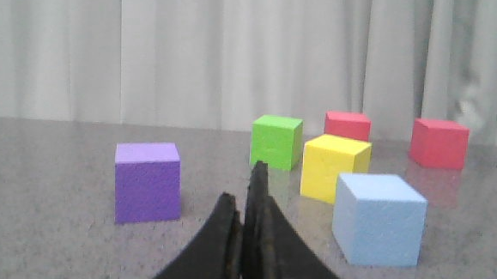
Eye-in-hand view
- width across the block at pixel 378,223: 0.080 m
